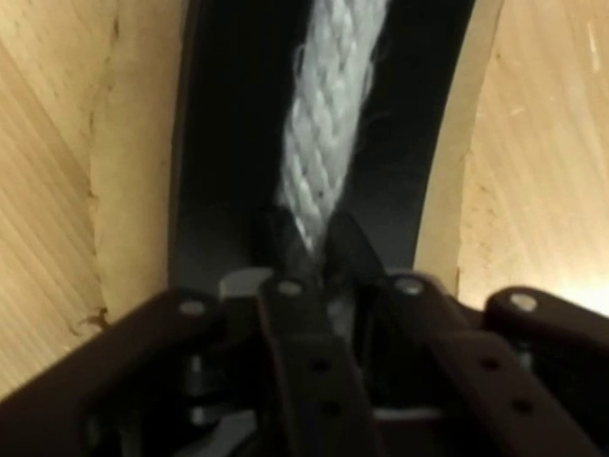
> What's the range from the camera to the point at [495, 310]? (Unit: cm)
12.5
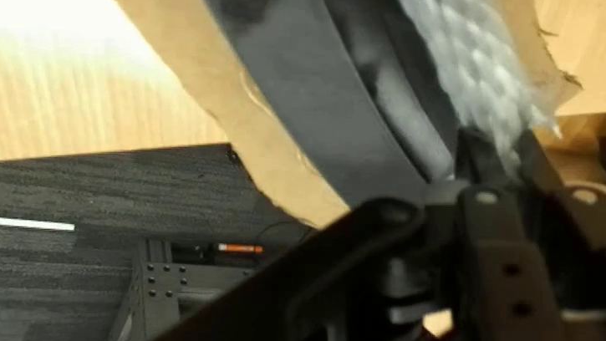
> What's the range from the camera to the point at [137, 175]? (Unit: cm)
141.0
